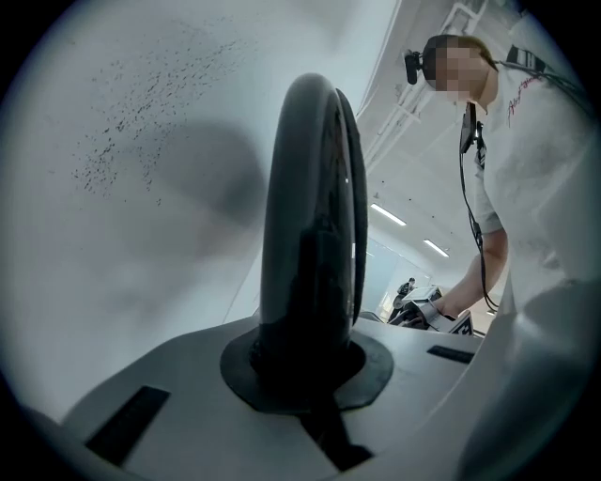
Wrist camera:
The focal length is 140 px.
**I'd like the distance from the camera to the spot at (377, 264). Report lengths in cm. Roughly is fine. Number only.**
403

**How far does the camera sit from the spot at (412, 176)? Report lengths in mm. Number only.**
2631

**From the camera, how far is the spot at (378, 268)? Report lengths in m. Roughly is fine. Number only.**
4.02

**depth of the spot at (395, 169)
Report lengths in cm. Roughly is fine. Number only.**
277

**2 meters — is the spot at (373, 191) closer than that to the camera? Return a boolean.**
False

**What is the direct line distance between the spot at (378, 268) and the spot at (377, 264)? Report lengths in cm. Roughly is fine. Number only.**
12

